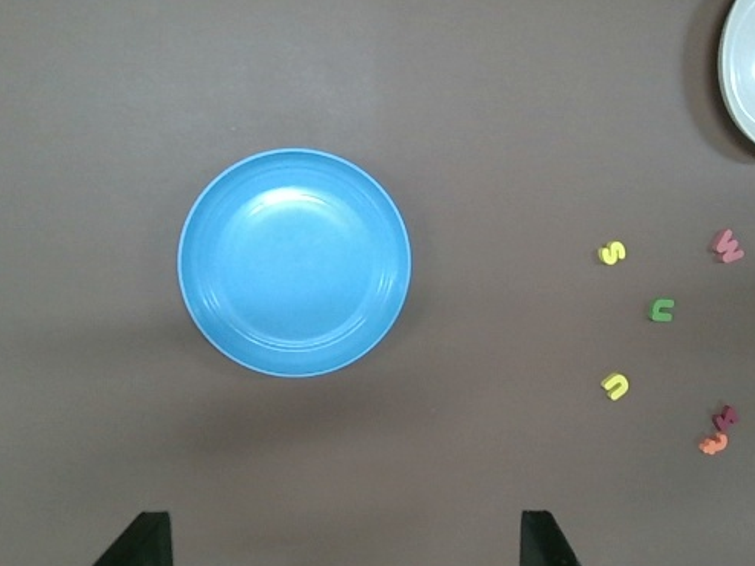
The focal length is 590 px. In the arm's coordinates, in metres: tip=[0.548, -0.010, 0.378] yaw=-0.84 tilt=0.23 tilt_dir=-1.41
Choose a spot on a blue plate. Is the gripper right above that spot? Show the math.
Blue plate: pixel (295, 263)
Spot straight below the gripper: (292, 284)
Gap right in the picture ≈ 0.004 m
Gap up in the picture ≈ 0.018 m
Picture right, in the arm's axes = (cos(yaw), sin(yaw)) = (cos(-0.84), sin(-0.84)) = (0.667, -0.745)
Picture up, in the arm's axes = (-sin(yaw), cos(yaw)) = (0.745, 0.667)
Move = gap right × picture right + gap up × picture up = 0.004 × (0.667, -0.745) + 0.018 × (0.745, 0.667) = (0.016, 0.009) m
Target = tip + move = (0.548, -0.010) + (0.016, 0.009) = (0.564, -0.001) m
Distance to move = √(0.016² + 0.009²) = 0.018 m
Lined up (within 0.02 m)? 0.018 < 0.02, so yes
